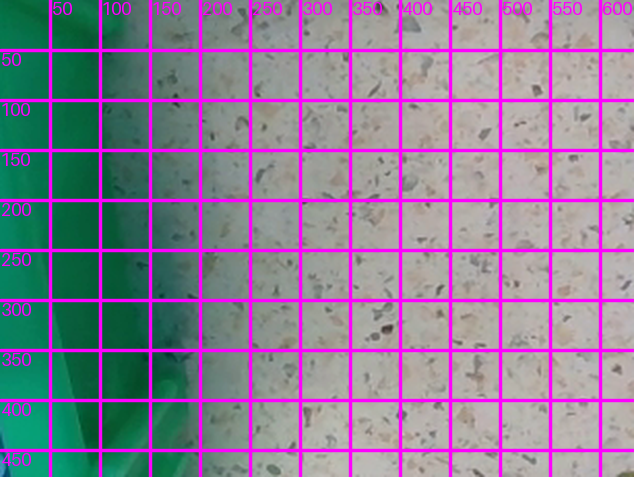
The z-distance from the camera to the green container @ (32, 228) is 11.1 cm.
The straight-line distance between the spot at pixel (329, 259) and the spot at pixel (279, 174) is 2.3 cm.
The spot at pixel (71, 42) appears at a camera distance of 16.1 cm.
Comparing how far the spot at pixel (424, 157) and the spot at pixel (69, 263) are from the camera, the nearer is the spot at pixel (69, 263).
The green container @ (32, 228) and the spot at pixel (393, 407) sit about 10.6 cm from each other.
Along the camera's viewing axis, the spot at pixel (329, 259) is 18.8 cm out.
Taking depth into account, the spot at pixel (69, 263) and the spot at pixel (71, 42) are 4.7 cm apart.
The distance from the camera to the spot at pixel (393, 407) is 19.1 cm.
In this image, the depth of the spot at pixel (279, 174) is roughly 18.7 cm.
